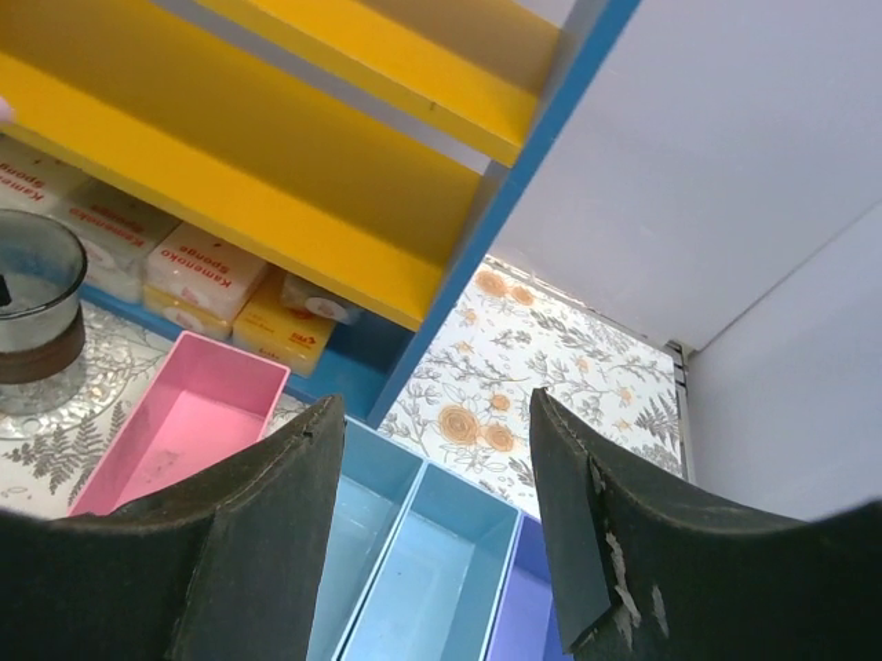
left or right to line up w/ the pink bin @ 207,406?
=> Left
